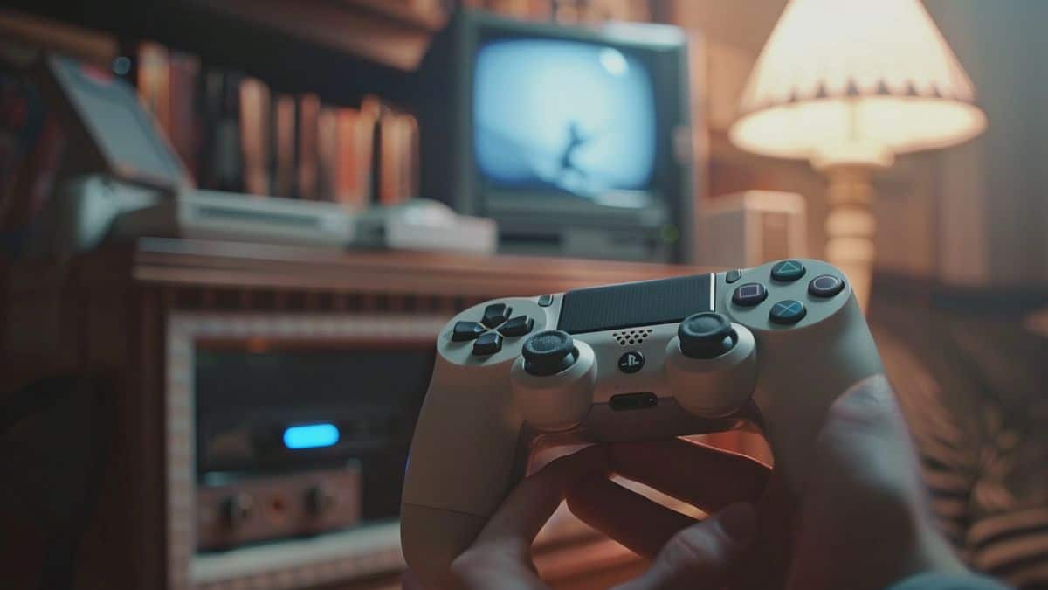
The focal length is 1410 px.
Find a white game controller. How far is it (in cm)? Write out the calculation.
Position in the image: (623, 381)
Edges: (413, 448), (858, 309)
Size in the image = √((858 - 413)² + (448 - 309)²) = 466 px
Physical size ≈ 15.4 cm
Distance from the camera = focal length × physical size / size in the image = 1410 × 15.4 / 466 = 46.6 cm
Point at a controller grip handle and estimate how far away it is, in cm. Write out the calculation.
Position in the image: (457, 465)
Edges: (424, 583), (484, 366)
Size in the image = √((484 - 424)² + (583 - 366)²) = 225 px
Physical size ≈ 7.6 cm
Distance from the camera = focal length × physical size / size in the image = 1410 × 7.6 / 225 = 47.6 cm
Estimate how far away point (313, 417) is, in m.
0.714
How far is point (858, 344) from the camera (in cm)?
45.2
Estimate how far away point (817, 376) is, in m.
0.452
